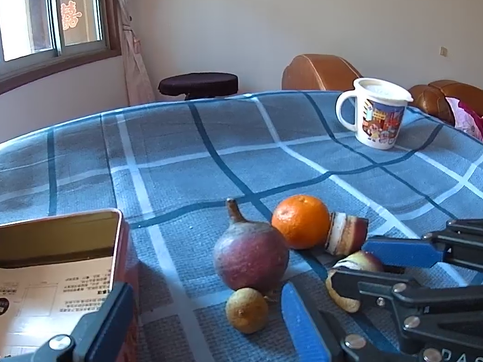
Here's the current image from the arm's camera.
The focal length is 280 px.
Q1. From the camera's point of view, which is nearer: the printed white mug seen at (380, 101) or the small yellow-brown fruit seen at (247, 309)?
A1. The small yellow-brown fruit

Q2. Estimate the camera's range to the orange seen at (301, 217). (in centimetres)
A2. 20 cm

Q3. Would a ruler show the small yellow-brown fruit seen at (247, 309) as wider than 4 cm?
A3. No

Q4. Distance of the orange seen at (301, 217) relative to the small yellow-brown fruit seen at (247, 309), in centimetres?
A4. 9 cm

